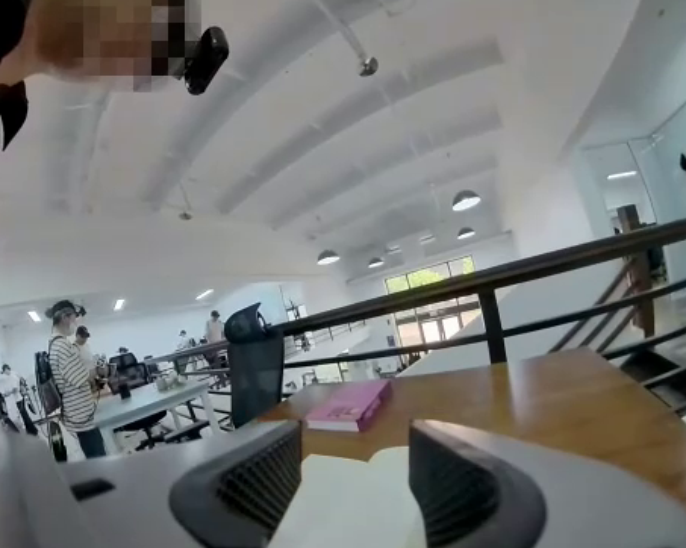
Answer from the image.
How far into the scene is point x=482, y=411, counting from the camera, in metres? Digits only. 0.361
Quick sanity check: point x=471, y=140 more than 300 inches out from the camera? Nope.
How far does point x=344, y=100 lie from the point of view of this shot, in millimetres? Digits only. 2869
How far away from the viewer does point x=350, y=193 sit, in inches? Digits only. 197.6
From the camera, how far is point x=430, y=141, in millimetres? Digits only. 3936
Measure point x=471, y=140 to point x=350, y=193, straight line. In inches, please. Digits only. 105.3
